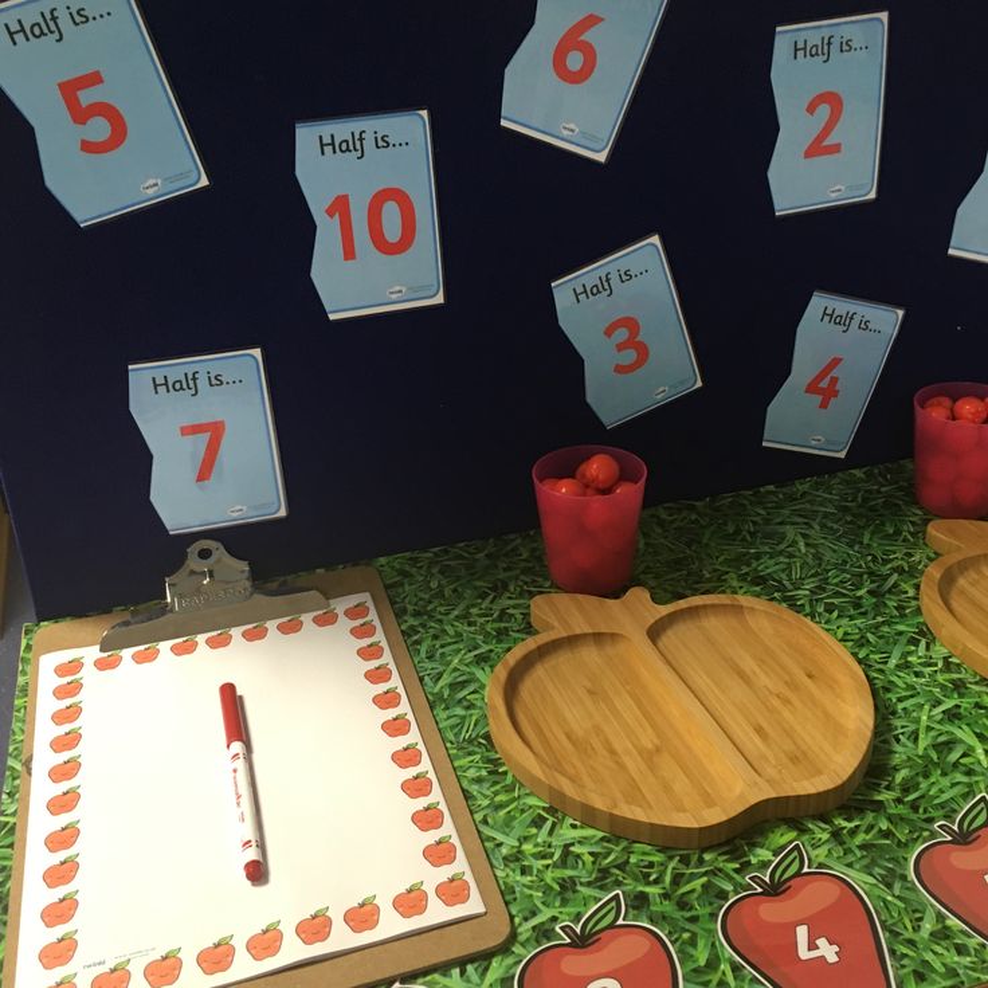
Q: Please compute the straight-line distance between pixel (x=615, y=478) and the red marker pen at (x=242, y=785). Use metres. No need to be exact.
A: 0.3 m
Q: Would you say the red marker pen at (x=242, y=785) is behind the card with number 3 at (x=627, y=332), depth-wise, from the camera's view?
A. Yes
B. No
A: B
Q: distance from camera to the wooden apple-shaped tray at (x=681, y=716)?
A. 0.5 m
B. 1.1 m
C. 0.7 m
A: B
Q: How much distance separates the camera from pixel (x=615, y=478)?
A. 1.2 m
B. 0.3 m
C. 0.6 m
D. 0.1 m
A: A
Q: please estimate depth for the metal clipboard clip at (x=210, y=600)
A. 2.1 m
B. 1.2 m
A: B
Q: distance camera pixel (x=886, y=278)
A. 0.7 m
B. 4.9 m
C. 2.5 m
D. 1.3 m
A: D
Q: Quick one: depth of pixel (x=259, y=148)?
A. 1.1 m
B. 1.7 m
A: A
